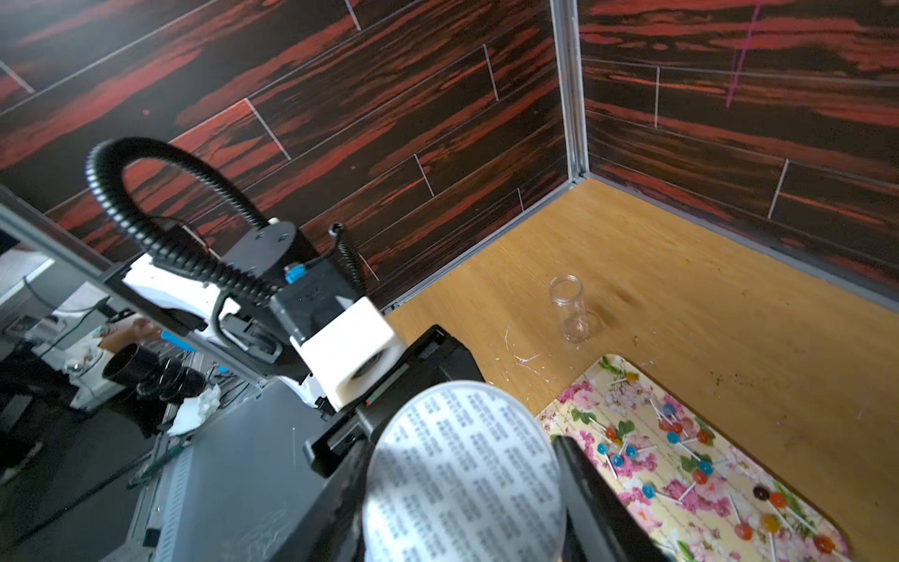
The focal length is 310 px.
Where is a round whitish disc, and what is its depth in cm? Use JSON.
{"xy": [463, 496], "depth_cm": 7.4}
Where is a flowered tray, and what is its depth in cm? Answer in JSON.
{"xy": [679, 475], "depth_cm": 40.2}
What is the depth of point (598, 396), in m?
0.496
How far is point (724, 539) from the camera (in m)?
0.354
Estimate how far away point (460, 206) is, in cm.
83.2
